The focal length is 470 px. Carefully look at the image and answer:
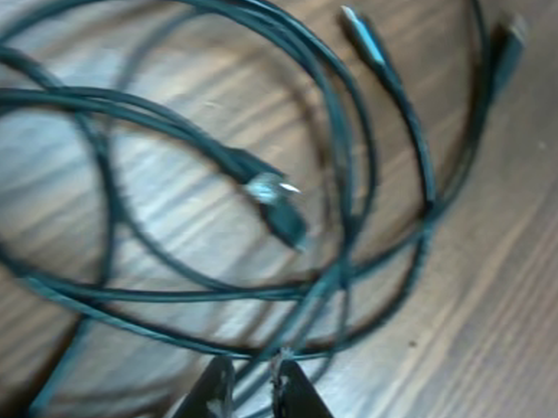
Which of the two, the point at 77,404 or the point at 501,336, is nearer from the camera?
the point at 77,404

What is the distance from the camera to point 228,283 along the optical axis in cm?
18.6

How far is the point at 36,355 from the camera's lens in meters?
0.16

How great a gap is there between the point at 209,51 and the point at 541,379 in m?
0.25

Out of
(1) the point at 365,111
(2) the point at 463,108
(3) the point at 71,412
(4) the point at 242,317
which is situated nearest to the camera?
(3) the point at 71,412

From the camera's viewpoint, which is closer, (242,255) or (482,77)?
(242,255)

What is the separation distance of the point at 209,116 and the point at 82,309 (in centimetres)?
8.5

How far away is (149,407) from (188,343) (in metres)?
0.03

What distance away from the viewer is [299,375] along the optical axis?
3.28 inches

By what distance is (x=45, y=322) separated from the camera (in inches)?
6.19

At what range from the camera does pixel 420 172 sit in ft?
0.75

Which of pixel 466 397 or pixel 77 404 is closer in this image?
pixel 77 404

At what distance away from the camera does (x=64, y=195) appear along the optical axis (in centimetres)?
16.0

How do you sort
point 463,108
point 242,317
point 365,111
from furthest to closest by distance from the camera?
point 463,108 → point 365,111 → point 242,317

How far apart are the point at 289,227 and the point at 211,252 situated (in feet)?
0.11

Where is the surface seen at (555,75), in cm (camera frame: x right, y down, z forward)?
(15.7, -7.6, 27.1)

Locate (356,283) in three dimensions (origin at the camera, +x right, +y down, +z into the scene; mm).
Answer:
(35, 33, 212)

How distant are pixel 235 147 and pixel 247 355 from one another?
8.4 cm

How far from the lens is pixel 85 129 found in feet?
0.54

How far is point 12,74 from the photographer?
15.3cm

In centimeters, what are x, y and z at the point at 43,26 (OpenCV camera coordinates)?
(-8.1, -6.3, 15.7)

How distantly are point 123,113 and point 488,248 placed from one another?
192mm

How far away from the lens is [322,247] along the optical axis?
20.5 centimetres
